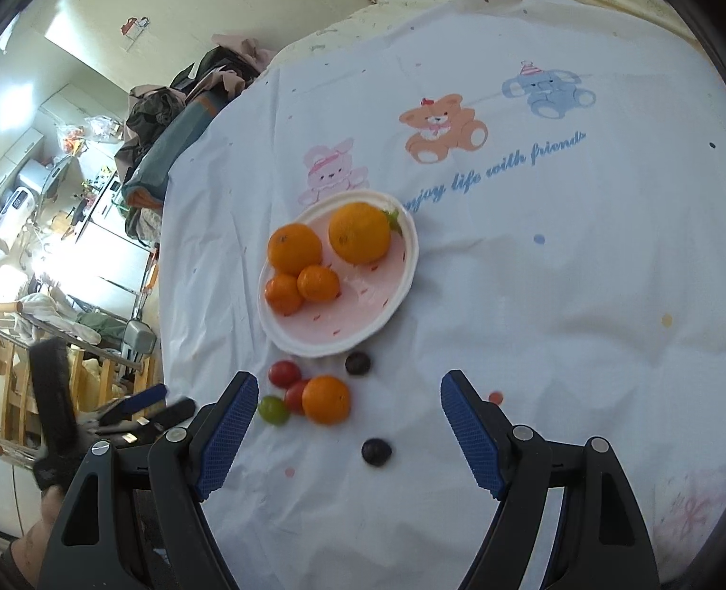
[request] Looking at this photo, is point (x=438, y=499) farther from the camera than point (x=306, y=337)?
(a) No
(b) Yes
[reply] a
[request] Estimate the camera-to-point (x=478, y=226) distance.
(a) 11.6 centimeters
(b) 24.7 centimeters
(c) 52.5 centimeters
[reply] b
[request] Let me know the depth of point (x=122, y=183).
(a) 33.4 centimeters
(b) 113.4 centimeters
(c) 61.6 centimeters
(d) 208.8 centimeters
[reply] c
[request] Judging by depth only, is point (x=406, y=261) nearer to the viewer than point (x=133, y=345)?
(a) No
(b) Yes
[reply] b
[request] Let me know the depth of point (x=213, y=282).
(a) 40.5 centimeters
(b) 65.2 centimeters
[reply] a
